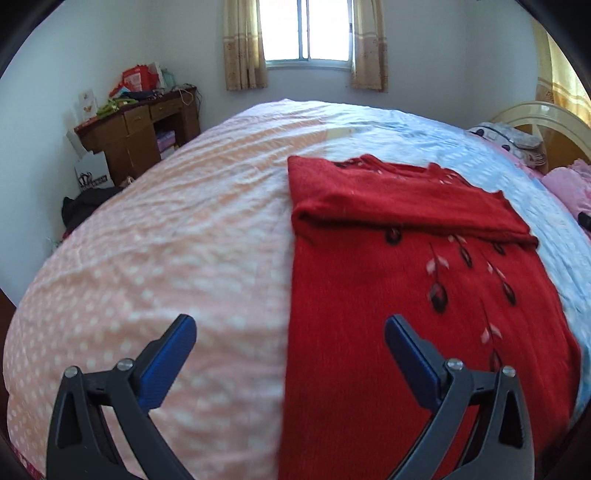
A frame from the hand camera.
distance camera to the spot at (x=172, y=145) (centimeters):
161
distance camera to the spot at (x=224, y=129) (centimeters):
57
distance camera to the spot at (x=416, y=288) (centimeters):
16
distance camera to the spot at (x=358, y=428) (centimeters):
9
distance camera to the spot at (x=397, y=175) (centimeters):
31
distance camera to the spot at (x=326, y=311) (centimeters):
15
